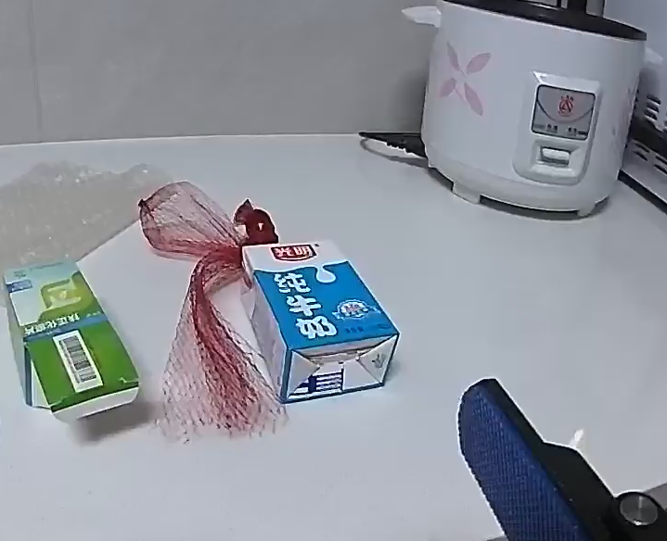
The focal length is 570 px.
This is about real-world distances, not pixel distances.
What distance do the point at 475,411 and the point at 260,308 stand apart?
24.4 centimetres

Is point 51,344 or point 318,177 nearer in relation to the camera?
point 51,344

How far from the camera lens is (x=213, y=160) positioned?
60.5 centimetres

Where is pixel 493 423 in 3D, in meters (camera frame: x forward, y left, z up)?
(0.100, -0.030, -0.028)

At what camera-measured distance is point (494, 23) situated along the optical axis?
46.1 centimetres

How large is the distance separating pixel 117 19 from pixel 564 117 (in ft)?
1.583

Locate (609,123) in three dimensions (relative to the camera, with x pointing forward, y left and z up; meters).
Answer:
(0.490, -0.269, 0.132)

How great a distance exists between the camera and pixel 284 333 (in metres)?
0.304

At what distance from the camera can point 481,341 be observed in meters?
0.381

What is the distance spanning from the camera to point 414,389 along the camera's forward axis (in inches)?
13.25

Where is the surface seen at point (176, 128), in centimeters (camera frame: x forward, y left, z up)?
(65.5, 18.6, 17.1)

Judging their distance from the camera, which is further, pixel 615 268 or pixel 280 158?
pixel 280 158

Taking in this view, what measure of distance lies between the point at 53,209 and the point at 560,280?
1.488 feet

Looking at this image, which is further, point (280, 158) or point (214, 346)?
point (280, 158)

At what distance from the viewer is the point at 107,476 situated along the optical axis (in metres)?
0.256

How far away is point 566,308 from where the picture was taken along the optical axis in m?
0.423

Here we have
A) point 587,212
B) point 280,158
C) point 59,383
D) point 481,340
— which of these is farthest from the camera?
point 280,158

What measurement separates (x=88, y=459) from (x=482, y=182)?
16.80 inches

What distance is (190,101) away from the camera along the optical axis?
641 mm

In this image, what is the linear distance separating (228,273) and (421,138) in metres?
0.316

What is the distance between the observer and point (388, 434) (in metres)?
0.305

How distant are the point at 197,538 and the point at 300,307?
0.142 m

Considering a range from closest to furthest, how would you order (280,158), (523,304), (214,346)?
1. (214,346)
2. (523,304)
3. (280,158)
